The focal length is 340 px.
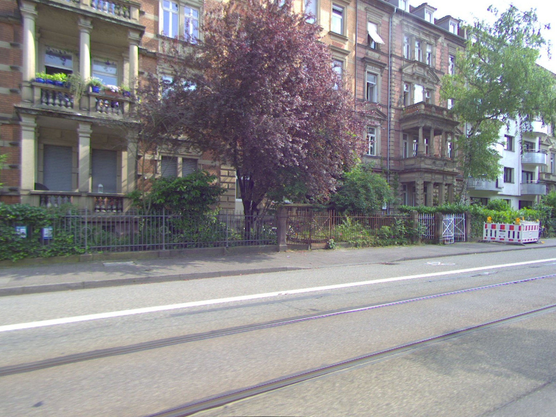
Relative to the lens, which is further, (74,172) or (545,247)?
(545,247)

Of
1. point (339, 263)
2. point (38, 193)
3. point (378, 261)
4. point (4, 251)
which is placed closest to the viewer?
point (4, 251)

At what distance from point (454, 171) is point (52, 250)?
25.3 meters

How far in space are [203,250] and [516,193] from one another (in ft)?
115

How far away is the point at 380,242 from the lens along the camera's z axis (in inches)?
604

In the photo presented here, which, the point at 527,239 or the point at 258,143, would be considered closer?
the point at 258,143

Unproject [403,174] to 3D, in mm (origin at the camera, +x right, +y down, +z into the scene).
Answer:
(8832, -2301, 24353)

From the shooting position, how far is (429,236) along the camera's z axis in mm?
17728

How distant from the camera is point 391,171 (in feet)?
79.9

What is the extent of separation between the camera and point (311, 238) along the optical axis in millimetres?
15009

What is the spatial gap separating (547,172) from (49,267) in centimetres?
4539

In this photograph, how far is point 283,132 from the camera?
9811mm

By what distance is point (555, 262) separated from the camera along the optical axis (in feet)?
36.2

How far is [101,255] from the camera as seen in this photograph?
9.34 m

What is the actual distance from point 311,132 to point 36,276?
8.50 m

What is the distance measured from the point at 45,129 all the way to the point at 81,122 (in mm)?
2277

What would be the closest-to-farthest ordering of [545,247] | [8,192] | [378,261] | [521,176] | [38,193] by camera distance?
[378,261] → [38,193] → [8,192] → [545,247] → [521,176]

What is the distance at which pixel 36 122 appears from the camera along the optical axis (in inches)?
511

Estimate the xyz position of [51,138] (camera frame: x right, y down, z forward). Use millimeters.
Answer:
(-9152, -2720, 13592)

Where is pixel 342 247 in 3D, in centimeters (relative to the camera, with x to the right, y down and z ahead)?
(251, 148, 1344)

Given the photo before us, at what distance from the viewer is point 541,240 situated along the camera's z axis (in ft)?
62.2

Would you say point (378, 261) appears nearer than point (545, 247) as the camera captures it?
Yes

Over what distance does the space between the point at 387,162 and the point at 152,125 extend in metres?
18.0
